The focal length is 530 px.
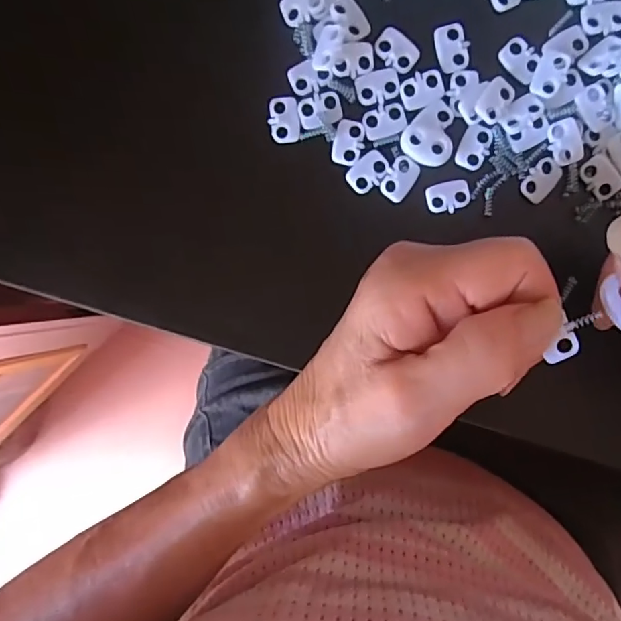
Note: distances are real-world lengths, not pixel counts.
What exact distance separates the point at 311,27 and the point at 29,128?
200 millimetres

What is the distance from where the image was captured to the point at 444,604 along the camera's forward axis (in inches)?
8.14

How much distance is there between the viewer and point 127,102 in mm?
390

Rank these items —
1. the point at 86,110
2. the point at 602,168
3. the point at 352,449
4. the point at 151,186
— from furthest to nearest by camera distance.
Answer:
1. the point at 151,186
2. the point at 86,110
3. the point at 602,168
4. the point at 352,449

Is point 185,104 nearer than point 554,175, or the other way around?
point 554,175

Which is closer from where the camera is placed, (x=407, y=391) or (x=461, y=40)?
(x=407, y=391)

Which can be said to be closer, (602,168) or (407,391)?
(407,391)

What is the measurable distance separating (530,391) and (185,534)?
0.918 ft

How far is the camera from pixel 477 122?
0.766 ft

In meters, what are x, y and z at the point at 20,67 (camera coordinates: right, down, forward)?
(-0.167, -0.138, 0.342)

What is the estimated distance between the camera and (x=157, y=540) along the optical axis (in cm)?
20.9

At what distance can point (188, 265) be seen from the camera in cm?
43.4

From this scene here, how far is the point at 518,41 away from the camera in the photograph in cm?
23.3

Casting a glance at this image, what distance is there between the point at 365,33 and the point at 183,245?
236 mm

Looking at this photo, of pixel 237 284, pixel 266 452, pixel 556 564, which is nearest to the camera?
pixel 266 452

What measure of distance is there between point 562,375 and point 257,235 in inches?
10.49

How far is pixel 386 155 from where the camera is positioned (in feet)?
0.787

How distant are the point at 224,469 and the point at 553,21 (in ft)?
0.756

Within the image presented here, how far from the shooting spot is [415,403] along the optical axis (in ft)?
0.508

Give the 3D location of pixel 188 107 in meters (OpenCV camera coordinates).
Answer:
(-0.087, -0.146, 0.416)

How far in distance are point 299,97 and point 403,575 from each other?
220mm

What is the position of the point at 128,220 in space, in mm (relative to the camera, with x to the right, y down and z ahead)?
(-128, -62, 403)

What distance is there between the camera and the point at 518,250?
167 millimetres
